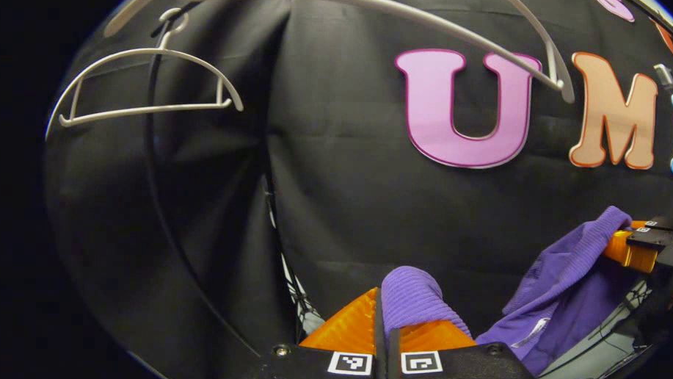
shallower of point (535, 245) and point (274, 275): point (535, 245)
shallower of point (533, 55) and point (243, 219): point (533, 55)
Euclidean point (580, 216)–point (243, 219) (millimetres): 803
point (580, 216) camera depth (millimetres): 294
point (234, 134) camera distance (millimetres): 500
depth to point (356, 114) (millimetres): 486
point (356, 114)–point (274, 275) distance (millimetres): 553
